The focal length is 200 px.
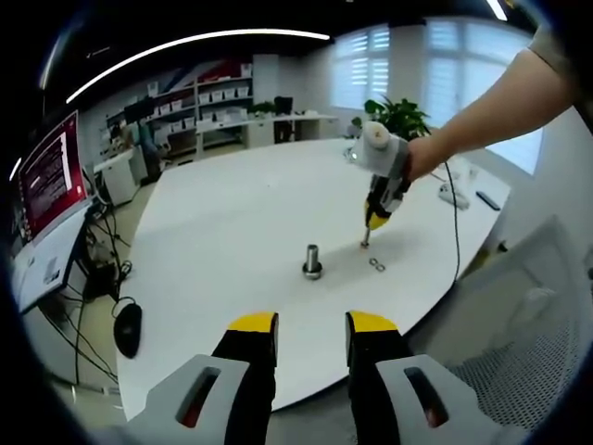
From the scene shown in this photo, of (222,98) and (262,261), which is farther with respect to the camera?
(222,98)

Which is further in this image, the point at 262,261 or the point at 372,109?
the point at 372,109

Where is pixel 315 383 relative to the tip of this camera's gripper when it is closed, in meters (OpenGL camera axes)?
(0.011, -0.156, -0.075)

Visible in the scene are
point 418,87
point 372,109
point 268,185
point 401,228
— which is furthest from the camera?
point 418,87

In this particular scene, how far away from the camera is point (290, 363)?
22.2 cm

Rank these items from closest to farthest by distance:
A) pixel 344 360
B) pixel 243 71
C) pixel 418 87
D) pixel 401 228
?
pixel 344 360 → pixel 401 228 → pixel 418 87 → pixel 243 71

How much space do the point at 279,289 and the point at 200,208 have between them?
394 millimetres

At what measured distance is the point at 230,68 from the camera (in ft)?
10.898

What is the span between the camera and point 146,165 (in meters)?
2.542

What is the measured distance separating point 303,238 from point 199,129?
2.652 metres

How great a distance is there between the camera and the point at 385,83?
2.303 metres

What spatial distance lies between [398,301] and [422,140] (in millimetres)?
273

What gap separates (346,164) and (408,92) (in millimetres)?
2358

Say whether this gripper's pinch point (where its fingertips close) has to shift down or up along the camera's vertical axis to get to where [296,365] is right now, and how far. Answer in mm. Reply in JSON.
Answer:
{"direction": "down", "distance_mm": 140}

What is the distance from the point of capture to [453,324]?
0.811 ft

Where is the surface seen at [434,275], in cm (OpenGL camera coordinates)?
(26.0, -10.2, -34.1)

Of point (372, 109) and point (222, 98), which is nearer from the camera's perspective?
point (372, 109)

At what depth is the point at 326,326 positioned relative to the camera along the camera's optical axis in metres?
0.271

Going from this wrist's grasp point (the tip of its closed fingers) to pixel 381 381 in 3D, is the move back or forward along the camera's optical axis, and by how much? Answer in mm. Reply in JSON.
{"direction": "back", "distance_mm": 76}

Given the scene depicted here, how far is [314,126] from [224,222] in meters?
3.220

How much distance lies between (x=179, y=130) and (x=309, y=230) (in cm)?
493.1

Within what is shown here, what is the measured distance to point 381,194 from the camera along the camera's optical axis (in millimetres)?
329

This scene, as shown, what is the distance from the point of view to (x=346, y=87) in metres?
3.006

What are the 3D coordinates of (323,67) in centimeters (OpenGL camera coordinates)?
(32.2, 352.3, -328.1)

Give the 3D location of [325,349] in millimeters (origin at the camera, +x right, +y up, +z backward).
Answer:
(23, -175, -240)

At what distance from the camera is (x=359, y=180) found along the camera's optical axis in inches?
27.94

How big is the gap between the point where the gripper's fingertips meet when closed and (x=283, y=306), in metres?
0.196
